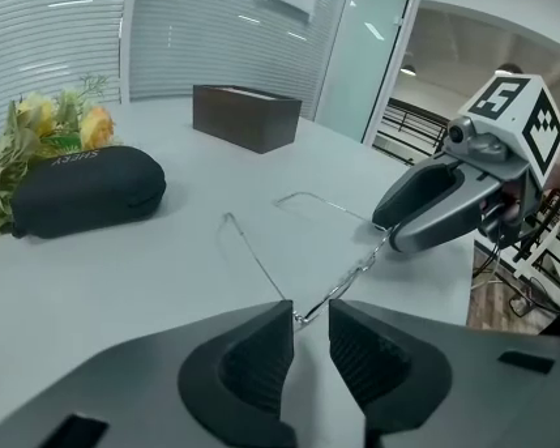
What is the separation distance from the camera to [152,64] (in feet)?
1.845

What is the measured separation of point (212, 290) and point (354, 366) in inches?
4.32

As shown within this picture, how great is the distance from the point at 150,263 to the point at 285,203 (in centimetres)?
15.9

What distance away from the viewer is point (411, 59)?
88.14 inches

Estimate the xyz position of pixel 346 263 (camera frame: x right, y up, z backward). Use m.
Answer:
(0.064, -0.039, -0.183)

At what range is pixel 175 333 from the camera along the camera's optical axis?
7.3 cm

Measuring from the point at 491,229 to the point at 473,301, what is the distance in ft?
5.123

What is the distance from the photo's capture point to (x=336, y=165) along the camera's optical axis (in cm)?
37.3

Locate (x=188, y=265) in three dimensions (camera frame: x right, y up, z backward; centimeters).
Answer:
(-7.6, -3.5, -15.9)

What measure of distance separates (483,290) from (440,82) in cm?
335.3

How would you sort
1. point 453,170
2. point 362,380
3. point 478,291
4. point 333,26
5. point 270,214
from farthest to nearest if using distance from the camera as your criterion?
point 478,291 → point 333,26 → point 270,214 → point 453,170 → point 362,380

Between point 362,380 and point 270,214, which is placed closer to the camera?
point 362,380

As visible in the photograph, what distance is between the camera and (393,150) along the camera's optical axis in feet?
7.721

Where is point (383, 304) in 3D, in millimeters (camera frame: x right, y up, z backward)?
(86, -71, -149)

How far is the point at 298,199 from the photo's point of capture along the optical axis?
10.11 inches

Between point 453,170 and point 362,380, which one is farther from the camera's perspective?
point 453,170

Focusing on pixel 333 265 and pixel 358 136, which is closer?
pixel 333 265

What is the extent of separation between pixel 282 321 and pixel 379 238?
0.170 m

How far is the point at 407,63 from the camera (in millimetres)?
2317

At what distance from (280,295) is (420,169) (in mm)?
186

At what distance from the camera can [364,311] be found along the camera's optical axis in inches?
3.49

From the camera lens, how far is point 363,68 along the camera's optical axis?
1370 mm

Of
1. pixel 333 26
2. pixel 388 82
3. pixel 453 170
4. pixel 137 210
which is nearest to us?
pixel 453 170
